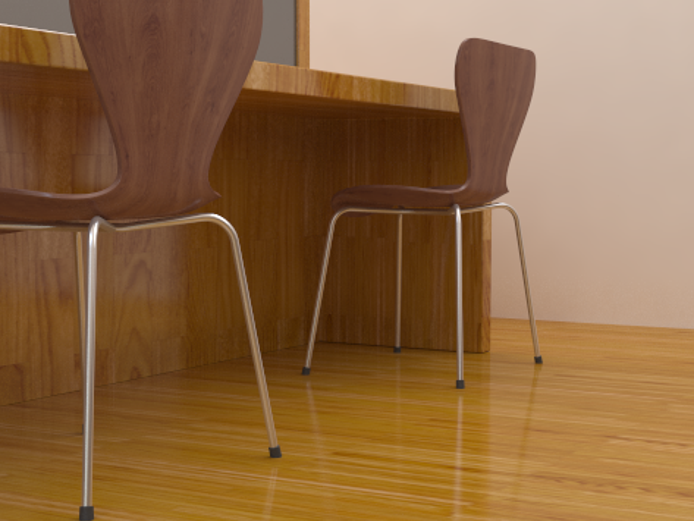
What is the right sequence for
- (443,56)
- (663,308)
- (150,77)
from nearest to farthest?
(150,77)
(663,308)
(443,56)

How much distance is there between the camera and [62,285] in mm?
2477

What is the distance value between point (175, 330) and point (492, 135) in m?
0.78

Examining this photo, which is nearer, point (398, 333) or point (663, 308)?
point (398, 333)

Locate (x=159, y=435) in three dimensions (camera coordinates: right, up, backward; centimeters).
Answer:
(-30, -28, -208)

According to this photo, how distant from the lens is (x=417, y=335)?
314 cm

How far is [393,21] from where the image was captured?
3990 mm

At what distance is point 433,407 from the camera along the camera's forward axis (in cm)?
233

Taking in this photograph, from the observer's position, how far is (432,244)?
3.11 m

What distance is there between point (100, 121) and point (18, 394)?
554 mm

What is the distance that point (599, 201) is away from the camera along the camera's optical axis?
3687 mm

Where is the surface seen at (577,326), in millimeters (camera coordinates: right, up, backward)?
(647, -186, -3629)

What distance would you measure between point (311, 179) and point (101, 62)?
1.65 m

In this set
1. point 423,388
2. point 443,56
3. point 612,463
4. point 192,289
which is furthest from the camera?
point 443,56

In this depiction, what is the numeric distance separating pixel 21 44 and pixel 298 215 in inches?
58.3

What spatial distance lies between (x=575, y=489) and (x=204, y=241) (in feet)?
4.43

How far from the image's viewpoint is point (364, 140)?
3.19 metres

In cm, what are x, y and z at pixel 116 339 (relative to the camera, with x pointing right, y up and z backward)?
(-46, -16, -262)

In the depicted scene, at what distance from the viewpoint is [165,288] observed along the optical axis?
2.74m

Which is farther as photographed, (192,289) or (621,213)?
(621,213)

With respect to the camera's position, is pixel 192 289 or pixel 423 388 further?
pixel 192 289

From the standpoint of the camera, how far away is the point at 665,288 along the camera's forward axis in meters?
3.60

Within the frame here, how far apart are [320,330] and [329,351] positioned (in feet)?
0.61
